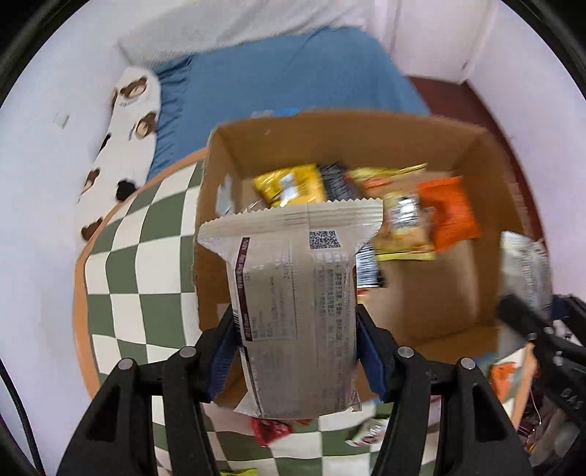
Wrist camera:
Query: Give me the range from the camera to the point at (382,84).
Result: 69.7 centimeters from the camera.
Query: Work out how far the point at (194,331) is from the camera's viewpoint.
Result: 24.6 centimeters.
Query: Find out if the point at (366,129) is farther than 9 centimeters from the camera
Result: Yes.
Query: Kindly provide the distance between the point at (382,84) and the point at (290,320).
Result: I'd say 100.0 centimeters.
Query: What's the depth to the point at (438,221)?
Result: It's about 23.1 centimeters away.
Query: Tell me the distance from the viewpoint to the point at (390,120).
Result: The point at (390,120) sits about 19.1 centimeters away.
